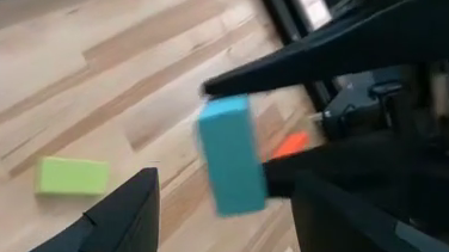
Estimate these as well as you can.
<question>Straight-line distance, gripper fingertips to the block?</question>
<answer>1.0 centimeters</answer>
